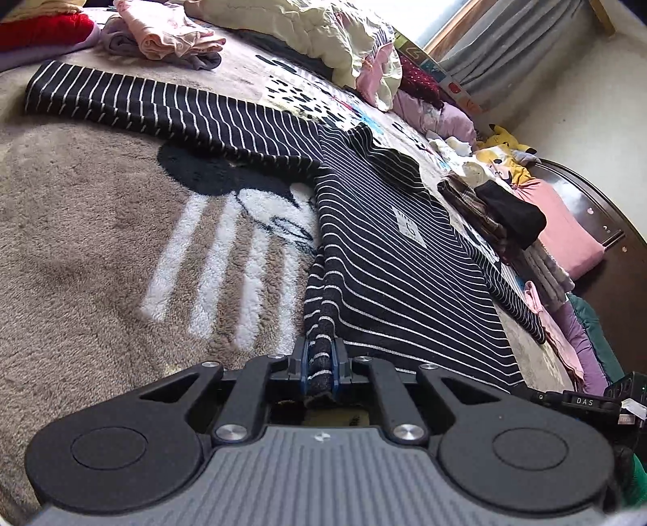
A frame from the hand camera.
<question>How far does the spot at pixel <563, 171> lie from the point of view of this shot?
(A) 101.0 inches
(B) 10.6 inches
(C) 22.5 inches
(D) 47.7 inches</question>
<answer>D</answer>
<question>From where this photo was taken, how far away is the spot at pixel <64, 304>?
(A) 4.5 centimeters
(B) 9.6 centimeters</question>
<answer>B</answer>
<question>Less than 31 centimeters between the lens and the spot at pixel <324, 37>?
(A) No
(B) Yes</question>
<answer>A</answer>
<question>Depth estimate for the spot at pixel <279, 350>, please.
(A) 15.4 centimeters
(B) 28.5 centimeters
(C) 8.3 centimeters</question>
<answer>A</answer>
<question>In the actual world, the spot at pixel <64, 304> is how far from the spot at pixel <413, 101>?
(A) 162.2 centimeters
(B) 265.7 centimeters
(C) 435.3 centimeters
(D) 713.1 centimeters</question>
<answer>A</answer>
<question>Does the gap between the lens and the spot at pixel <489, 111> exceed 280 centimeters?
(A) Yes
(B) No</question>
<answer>B</answer>
